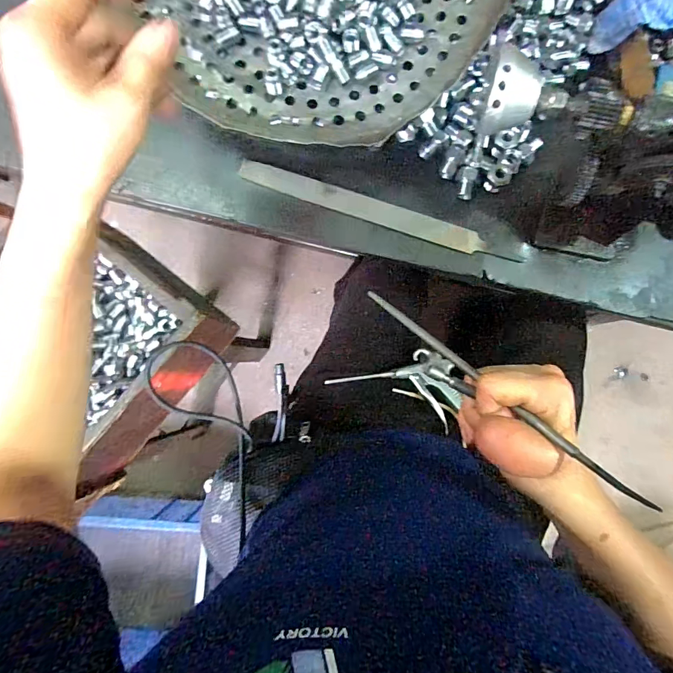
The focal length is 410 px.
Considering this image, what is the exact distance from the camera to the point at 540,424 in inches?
9.13

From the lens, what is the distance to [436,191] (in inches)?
16.03

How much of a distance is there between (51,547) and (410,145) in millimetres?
415

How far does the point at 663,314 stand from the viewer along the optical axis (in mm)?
390

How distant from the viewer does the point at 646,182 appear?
0.285 m

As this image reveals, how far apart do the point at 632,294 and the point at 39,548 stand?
51.7 cm

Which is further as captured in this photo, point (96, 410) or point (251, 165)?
point (96, 410)

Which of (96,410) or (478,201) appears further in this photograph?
(96,410)

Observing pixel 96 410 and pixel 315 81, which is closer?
pixel 315 81

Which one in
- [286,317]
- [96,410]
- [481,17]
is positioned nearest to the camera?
[481,17]

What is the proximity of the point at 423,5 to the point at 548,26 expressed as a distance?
0.139 metres

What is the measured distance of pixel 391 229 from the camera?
41.6cm

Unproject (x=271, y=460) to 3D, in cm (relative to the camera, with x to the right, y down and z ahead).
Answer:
(-6.9, 13.8, 49.3)

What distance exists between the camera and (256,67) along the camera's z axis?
0.382 m

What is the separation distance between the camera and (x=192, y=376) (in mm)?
575

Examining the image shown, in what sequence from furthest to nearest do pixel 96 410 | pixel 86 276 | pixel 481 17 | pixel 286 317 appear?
pixel 286 317, pixel 96 410, pixel 481 17, pixel 86 276

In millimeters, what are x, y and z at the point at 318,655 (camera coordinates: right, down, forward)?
(-5, 135, 188)

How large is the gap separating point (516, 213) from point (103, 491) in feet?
2.026

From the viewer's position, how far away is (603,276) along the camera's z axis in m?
0.391

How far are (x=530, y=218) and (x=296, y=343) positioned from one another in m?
0.699

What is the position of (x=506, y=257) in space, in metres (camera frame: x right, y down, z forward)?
(0.178, -0.083, 0.400)

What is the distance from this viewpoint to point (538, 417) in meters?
0.236
